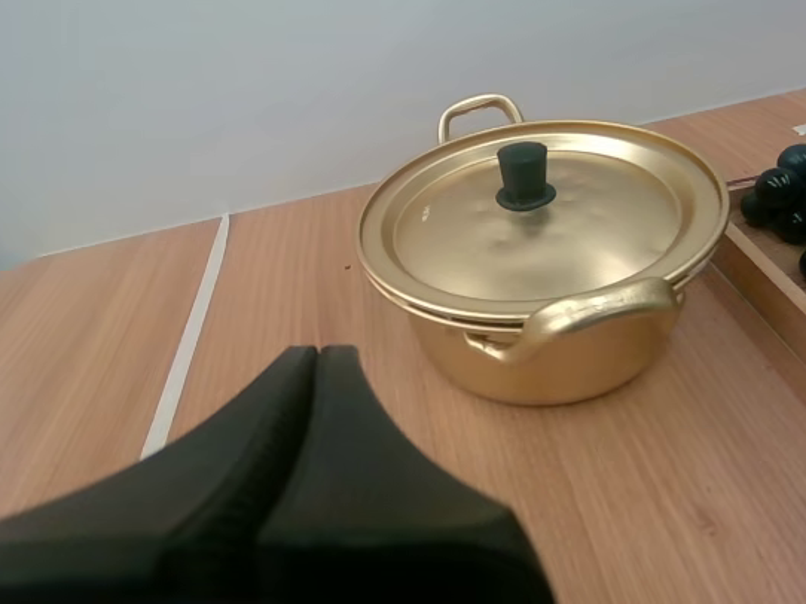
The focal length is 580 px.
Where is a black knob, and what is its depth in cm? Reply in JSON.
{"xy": [524, 191], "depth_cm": 26.8}
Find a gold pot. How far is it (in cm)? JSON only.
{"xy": [537, 246], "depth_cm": 25.0}
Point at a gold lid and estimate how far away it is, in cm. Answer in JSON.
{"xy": [637, 210], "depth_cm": 25.9}
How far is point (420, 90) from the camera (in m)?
0.457
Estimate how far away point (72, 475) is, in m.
0.296
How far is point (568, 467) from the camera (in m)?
0.243
